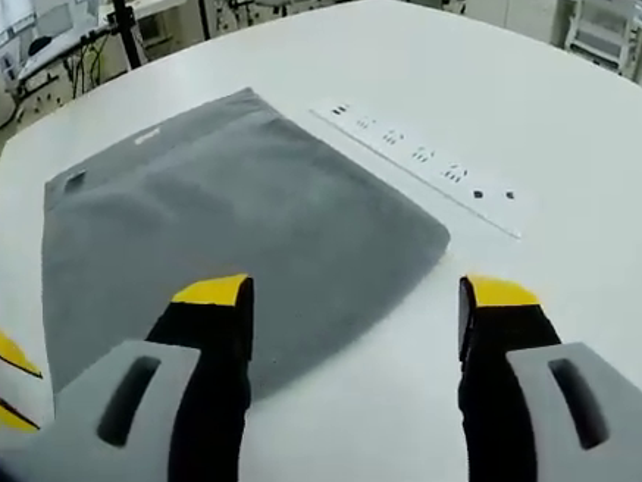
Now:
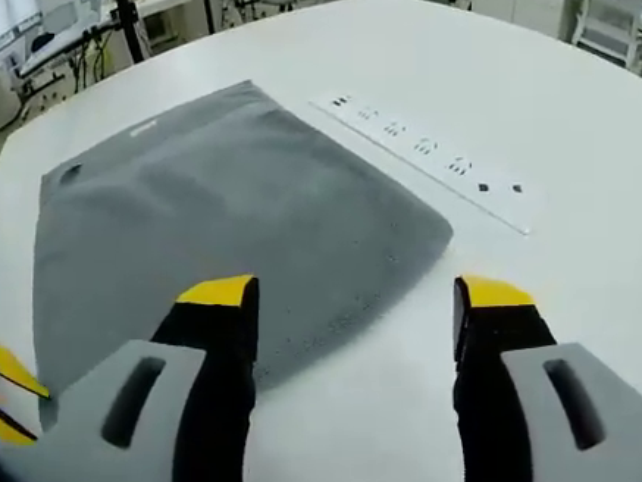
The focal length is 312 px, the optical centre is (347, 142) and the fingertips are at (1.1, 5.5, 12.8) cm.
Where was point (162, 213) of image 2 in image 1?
[168, 221]
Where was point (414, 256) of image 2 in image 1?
[412, 262]
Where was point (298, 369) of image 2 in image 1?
[303, 372]
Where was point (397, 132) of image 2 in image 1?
[395, 141]
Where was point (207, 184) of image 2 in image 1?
[213, 191]
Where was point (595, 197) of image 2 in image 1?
[586, 202]
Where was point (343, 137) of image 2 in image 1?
[343, 146]
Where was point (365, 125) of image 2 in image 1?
[364, 134]
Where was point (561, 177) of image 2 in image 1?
[553, 182]
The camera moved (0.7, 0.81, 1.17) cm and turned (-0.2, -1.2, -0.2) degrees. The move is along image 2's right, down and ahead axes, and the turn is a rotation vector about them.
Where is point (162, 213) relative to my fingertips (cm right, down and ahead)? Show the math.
Same point in image 1: (168, 221)
Lens distortion: too large to triangulate
Estimated depth ≈ 24.2 cm
Right of the camera ≈ -16.9 cm
Down from the camera ≈ 6.5 cm
From the fingertips = (right, down, depth) − fingertips = (-16.9, 6.5, 24.2) − (1.1, 5.5, 12.8) = (-18.0, 1.0, 11.4) cm
Would the fingertips close on that exact spot? no
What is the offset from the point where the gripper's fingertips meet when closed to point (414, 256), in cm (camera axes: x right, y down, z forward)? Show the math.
Same point in image 1: (412, 262)
Lens distortion: small
Without the rotation = (412, 262) rotated by (0.2, 1.2, 0.2) degrees = (418, 262)
Disparity in y = 262 − 256 = 6 px, too small to triangulate
Estimated depth ≈ 20.6 cm
Right of the camera ≈ 4.7 cm
Down from the camera ≈ 8.0 cm
From the fingertips = (right, down, depth) − fingertips = (4.7, 8.0, 20.6) − (1.1, 5.5, 12.8) = (3.6, 2.5, 7.8) cm
Would the fingertips close on that exact spot? no
